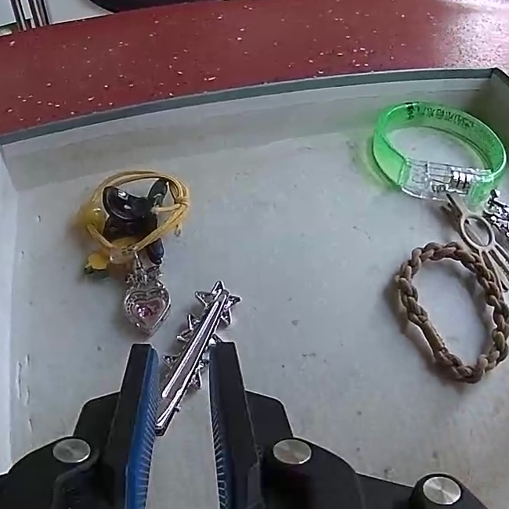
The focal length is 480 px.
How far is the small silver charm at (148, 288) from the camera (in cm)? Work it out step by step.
Actual size ≈ 2.7 cm
Edge pixels: (140, 331), (154, 265)
Apparent size = √((154 − 140)² + (331 − 265)²) = 67 px
Distance from the camera = focal length × actual size ÷ apparent size = 480 × 2.7 ÷ 67 = 19.3 cm
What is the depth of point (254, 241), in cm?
20.5
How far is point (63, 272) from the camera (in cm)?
20.4
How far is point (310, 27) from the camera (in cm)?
34.6
